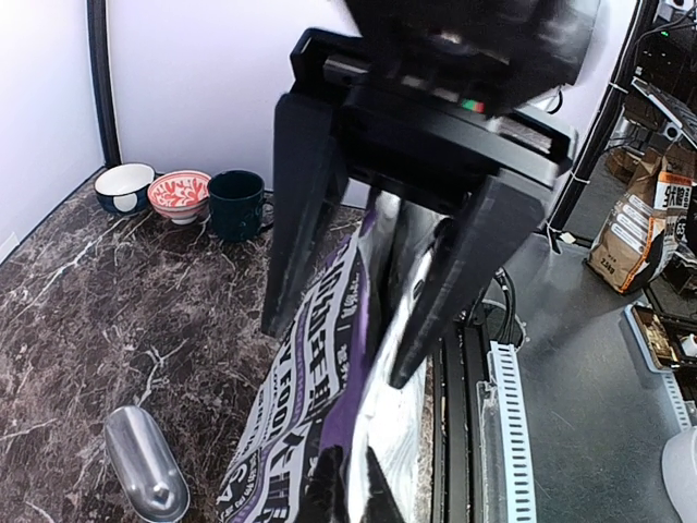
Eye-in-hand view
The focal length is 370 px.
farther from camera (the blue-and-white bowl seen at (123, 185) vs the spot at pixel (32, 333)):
The blue-and-white bowl seen at (123, 185).
